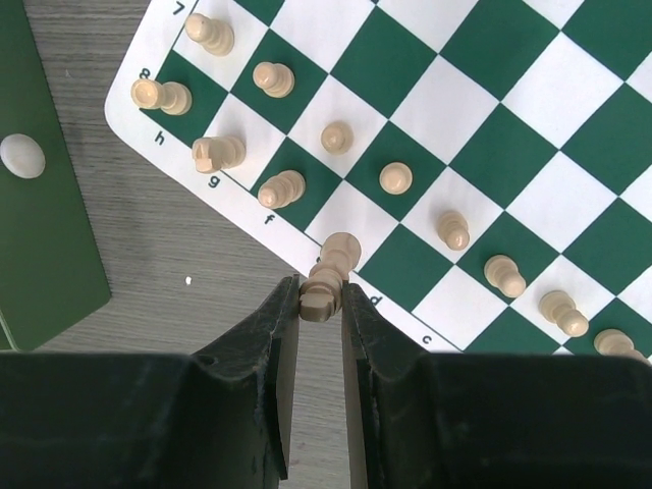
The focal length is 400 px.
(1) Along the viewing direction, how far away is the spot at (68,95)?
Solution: Depth: 0.218 m.
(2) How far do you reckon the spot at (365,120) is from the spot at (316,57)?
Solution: Estimated: 0.038 m.
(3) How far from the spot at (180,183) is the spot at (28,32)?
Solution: Just about 0.111 m.
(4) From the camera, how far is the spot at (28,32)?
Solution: Around 0.210 m.
